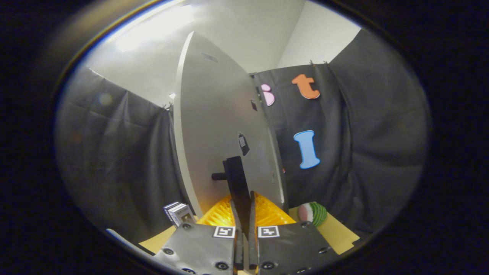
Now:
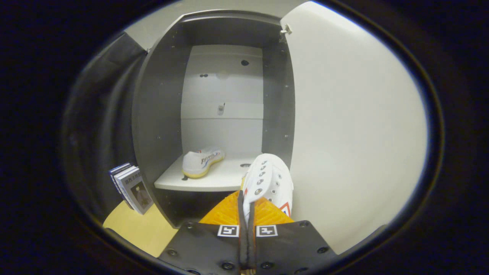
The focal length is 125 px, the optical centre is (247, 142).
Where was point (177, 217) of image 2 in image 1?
hidden
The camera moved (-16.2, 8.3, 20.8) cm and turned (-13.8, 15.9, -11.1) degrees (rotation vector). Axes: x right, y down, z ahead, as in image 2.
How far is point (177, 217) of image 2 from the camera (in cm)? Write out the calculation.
Match in image 1: hidden, so can't triangulate
Depth ≈ 27.3 cm
